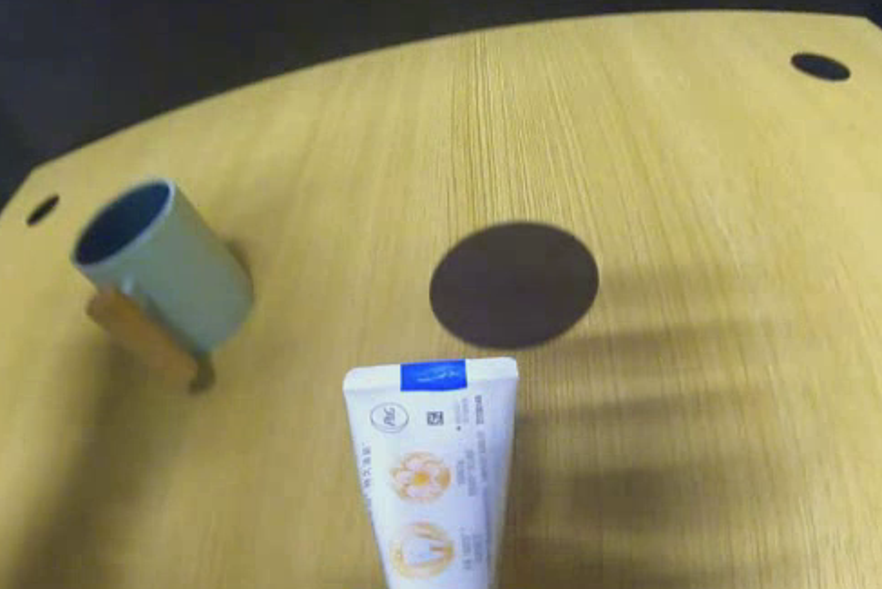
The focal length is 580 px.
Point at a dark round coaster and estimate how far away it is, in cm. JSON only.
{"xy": [515, 285], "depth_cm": 30.1}
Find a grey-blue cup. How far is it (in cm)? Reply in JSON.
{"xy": [165, 261], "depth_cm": 27.2}
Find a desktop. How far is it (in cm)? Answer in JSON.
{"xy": [808, 412], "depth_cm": 21.8}
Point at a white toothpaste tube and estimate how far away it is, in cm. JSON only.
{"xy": [435, 481], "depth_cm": 11.4}
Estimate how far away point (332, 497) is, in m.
0.252
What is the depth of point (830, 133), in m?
0.314
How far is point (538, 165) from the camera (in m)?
0.359
